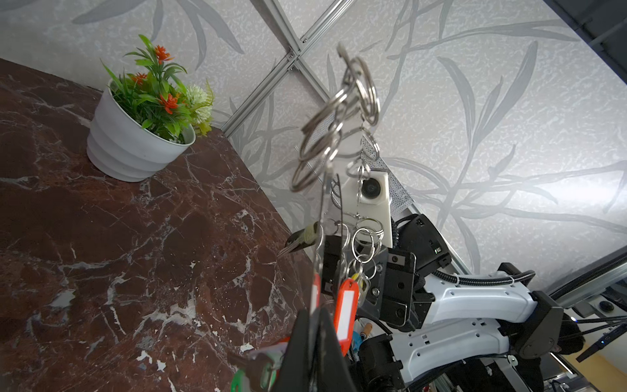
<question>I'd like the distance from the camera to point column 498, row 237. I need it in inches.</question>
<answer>26 in</answer>
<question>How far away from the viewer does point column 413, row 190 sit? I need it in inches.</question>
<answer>28 in</answer>
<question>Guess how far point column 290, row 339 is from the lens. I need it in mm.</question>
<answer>74 mm</answer>
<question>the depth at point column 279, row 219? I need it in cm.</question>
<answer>75 cm</answer>
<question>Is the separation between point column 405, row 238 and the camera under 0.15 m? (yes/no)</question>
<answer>No</answer>
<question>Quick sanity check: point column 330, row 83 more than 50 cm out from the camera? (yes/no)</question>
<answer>Yes</answer>
